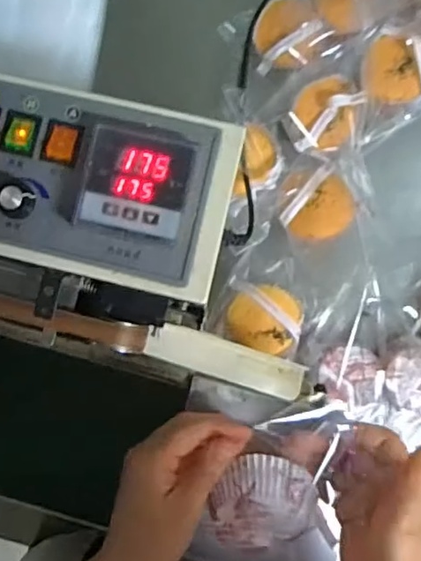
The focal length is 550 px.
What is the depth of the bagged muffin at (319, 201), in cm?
61.6
